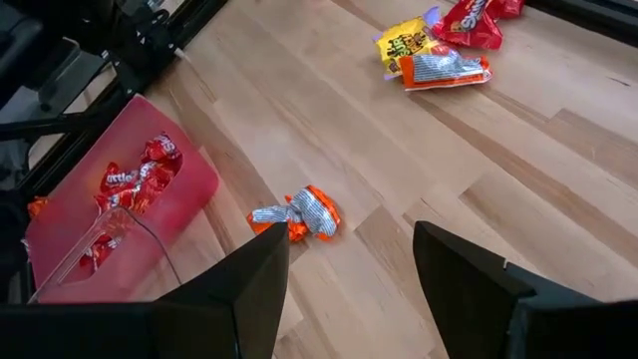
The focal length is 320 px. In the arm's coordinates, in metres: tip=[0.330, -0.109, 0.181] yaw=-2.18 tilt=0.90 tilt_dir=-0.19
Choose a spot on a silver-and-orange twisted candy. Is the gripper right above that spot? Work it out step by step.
Silver-and-orange twisted candy: at (299, 214)
Where the gripper would land: (444, 289)
Gap right in the image: about -0.126 m
Gap up in the image: about 0.074 m
Image right, in the arm's axes = (cos(yaw), sin(yaw)) = (cos(-2.18), sin(-2.18)) = (-0.572, -0.820)
Image up, in the arm's axes = (-sin(yaw), cos(yaw)) = (0.820, -0.572)
Move = gap right * image right + gap up * image up = -0.126 * (-0.572, -0.820) + 0.074 * (0.820, -0.572) = (0.133, 0.061) m
New position = tip + move = (0.330, -0.109) + (0.133, 0.061) = (0.463, -0.048) m
Distance to move = sqrt(0.133^2 + 0.061^2) = 0.146 m
Lined up (within 0.02 m)? 0.146 >= 0.02, so no
